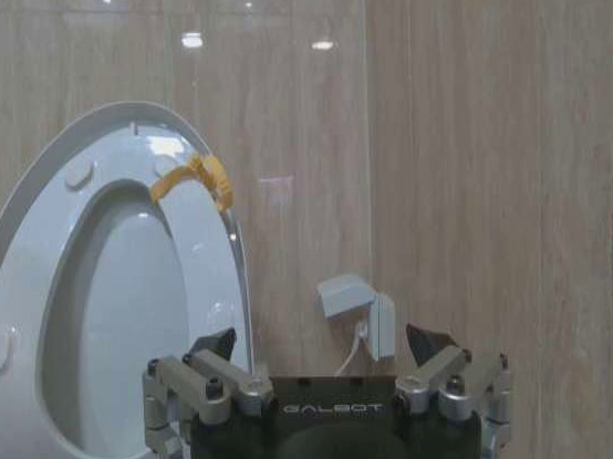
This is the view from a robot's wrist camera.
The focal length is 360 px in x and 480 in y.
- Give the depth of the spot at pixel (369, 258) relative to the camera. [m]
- The depth is 0.887 metres.
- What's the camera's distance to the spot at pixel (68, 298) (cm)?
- It's 52.2 centimetres away.
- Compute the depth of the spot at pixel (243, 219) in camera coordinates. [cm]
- It's about 84.4 centimetres away.
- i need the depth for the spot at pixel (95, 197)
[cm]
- Roughly 53.8 centimetres from the viewpoint.
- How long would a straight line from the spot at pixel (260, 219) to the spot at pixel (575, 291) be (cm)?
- Roughly 64.1 centimetres.
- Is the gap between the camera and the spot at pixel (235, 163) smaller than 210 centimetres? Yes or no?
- yes
